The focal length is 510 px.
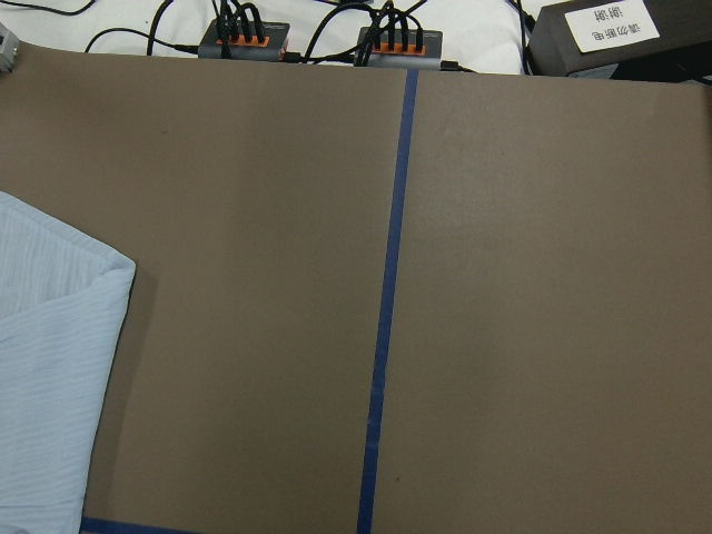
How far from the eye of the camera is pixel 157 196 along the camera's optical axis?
1.460ft

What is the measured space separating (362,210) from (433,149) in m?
0.08

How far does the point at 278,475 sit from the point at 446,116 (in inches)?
12.71

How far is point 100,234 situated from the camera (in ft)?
1.44

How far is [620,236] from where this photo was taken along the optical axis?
1.348 feet

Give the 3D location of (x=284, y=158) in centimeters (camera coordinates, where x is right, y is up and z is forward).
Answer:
(-6.4, 9.3, 44.7)

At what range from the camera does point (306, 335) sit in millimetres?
403

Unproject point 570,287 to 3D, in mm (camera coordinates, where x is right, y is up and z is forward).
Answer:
(166, -17, 402)

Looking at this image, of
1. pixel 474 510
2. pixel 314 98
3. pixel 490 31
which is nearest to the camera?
pixel 474 510

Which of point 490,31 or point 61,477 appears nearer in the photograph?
point 61,477

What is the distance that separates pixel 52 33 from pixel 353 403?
58.9 cm

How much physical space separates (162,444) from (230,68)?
0.33 meters

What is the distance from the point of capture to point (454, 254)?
0.41 meters

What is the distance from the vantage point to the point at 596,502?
0.36 metres

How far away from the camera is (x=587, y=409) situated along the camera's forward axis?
376 mm

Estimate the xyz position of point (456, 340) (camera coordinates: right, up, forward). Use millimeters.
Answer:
(76, -58, 395)

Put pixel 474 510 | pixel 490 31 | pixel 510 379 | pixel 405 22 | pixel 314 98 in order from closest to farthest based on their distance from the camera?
1. pixel 474 510
2. pixel 510 379
3. pixel 314 98
4. pixel 405 22
5. pixel 490 31

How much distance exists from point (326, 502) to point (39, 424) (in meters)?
0.23

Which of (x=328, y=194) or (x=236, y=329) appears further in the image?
(x=328, y=194)

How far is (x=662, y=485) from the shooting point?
0.36 meters

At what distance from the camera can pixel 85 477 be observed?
0.38 m

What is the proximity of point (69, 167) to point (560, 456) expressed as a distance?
0.47 m

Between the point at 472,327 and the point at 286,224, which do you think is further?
the point at 286,224
